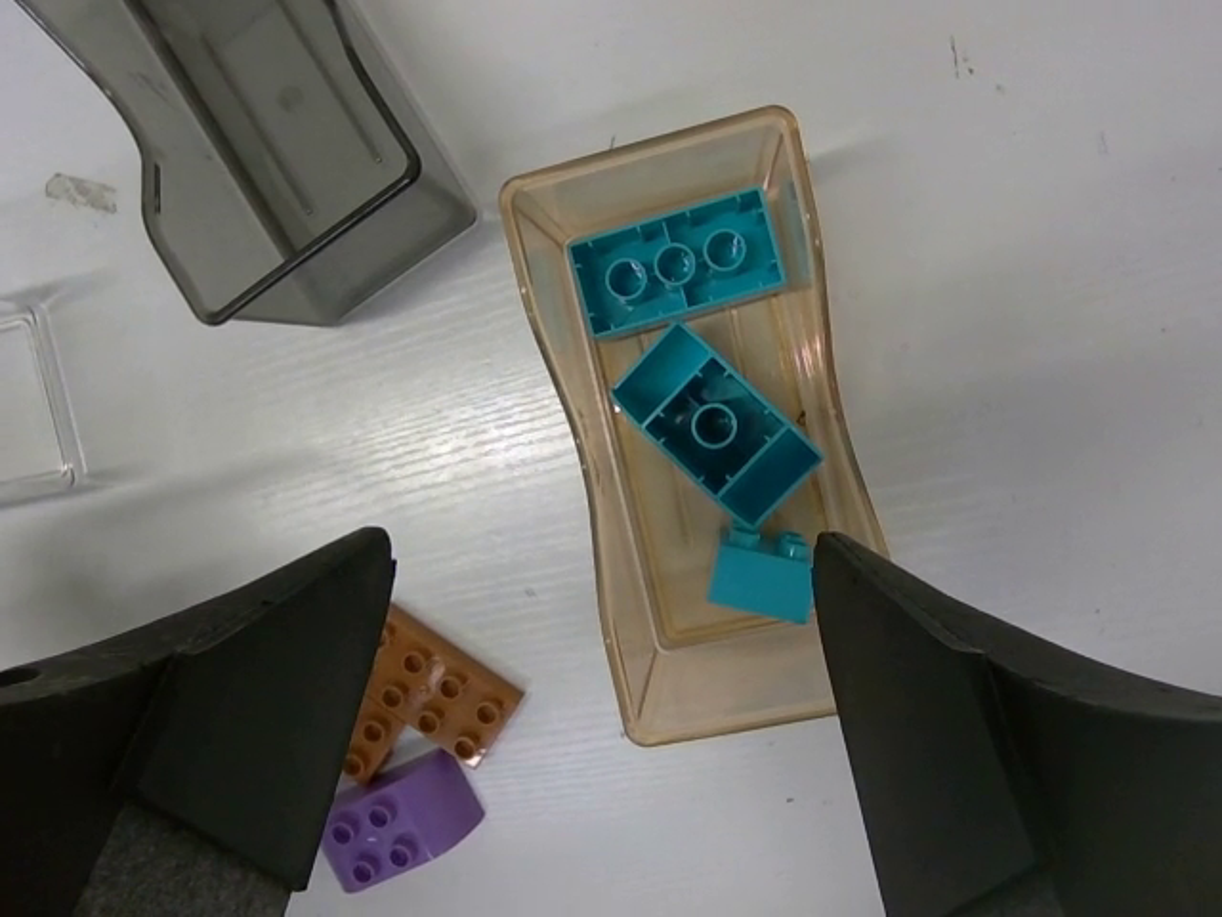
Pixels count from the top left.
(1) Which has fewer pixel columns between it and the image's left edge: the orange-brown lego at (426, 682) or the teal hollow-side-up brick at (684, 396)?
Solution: the orange-brown lego
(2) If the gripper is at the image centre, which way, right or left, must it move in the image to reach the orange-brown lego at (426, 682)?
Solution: left
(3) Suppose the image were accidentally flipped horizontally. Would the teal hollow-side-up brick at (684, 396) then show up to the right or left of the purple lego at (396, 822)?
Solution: left
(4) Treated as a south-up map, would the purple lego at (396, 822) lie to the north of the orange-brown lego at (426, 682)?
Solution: yes
